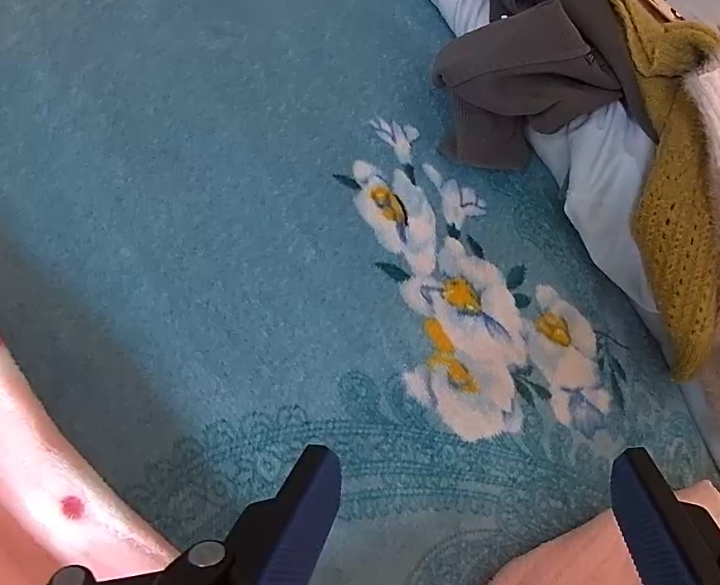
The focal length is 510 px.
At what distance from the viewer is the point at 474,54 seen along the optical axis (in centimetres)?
26.0

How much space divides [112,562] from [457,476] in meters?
0.17

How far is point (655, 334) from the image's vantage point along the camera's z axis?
0.35 meters

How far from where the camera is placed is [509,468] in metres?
0.25

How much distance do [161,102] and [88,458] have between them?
15.8 centimetres

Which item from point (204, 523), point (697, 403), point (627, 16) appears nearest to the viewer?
point (204, 523)

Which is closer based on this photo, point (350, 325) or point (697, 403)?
point (350, 325)

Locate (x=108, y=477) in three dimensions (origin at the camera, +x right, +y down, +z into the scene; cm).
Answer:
(-9.6, 6.4, 16.3)

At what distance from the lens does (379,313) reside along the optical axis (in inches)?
9.68

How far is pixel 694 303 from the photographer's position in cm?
27.4

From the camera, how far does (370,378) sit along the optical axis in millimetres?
232

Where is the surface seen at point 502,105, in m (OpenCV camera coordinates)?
(0.075, -0.105, 0.261)

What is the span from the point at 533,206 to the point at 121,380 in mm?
277

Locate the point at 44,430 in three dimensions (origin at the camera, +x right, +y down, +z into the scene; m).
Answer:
(-0.105, 0.041, 0.138)

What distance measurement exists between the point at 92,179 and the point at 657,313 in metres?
0.37

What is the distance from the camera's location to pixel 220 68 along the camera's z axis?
242mm

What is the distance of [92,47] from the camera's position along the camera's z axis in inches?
8.13

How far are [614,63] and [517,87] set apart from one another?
9.2cm

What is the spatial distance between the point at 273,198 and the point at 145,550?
16.1cm

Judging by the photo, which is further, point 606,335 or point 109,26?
point 606,335

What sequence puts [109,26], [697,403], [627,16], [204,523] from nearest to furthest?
[204,523]
[109,26]
[627,16]
[697,403]

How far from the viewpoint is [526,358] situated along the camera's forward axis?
0.929 feet

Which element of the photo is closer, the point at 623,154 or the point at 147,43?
the point at 147,43
